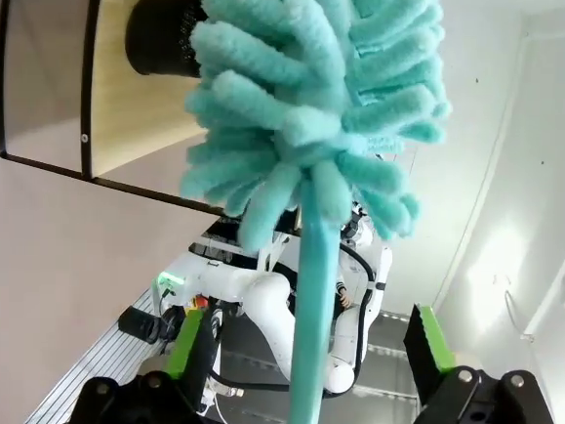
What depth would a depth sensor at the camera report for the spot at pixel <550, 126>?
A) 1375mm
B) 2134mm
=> B) 2134mm
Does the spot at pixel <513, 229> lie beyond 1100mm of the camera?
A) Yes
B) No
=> A) Yes
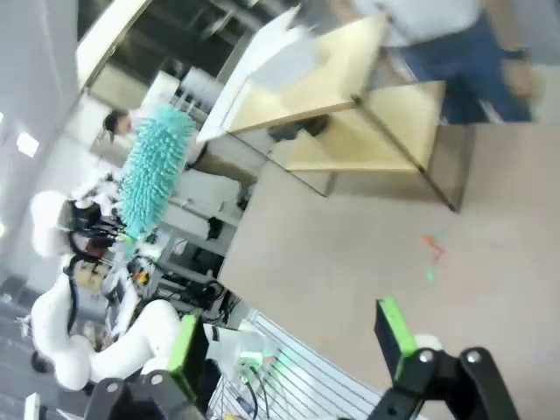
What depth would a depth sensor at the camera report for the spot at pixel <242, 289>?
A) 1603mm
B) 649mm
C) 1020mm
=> C) 1020mm
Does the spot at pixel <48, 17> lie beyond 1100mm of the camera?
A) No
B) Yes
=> B) Yes
